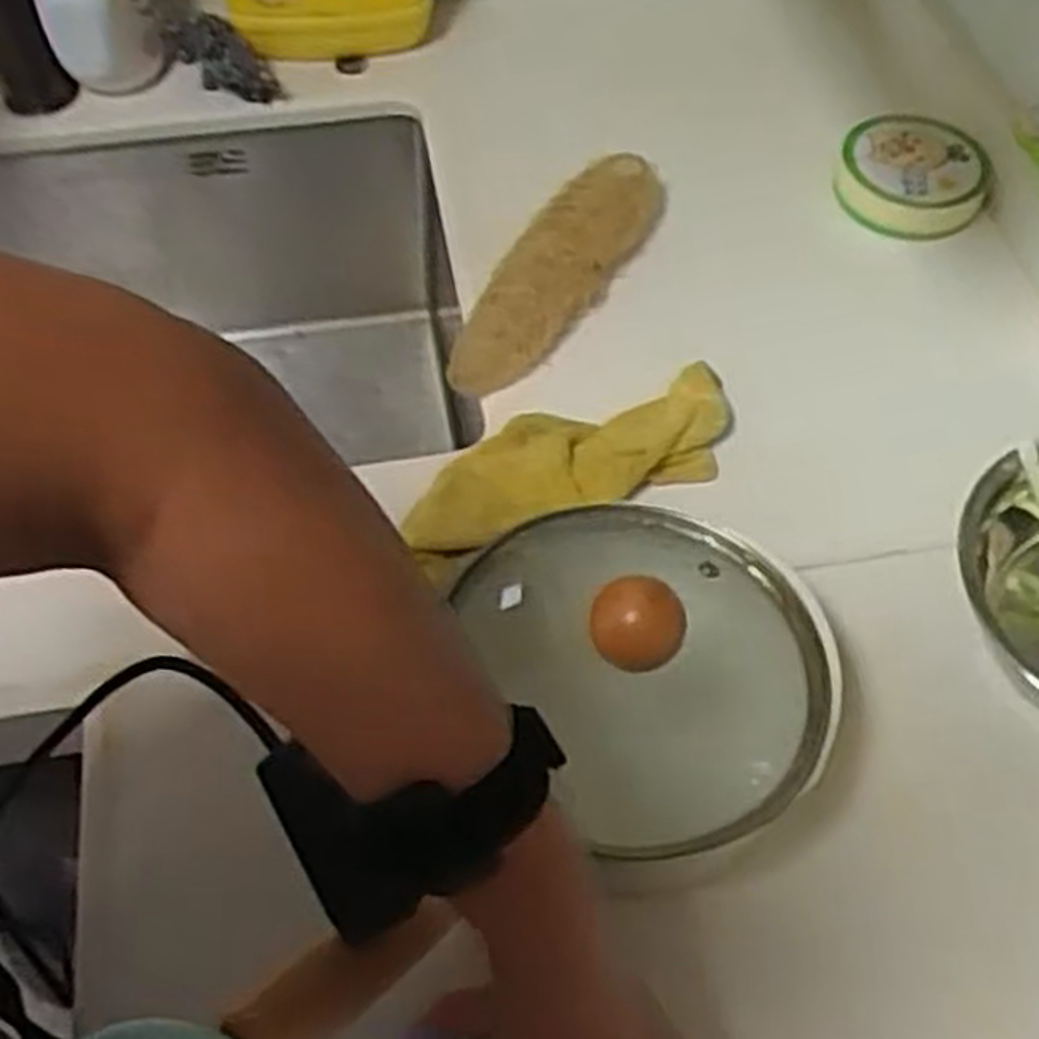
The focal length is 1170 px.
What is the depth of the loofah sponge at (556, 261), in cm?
71.9
